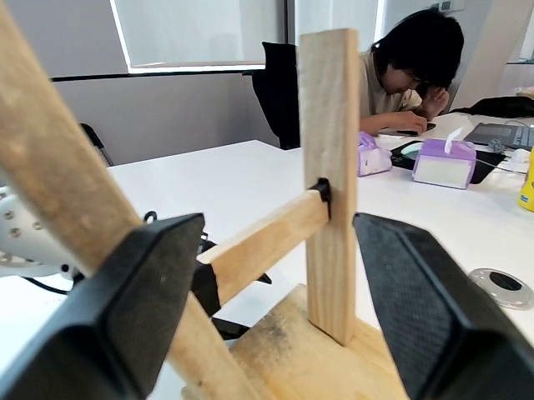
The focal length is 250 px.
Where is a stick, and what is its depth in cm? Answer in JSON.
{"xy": [329, 71], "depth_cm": 14.1}
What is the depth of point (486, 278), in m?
0.275
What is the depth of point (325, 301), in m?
0.196
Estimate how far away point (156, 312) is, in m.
0.068
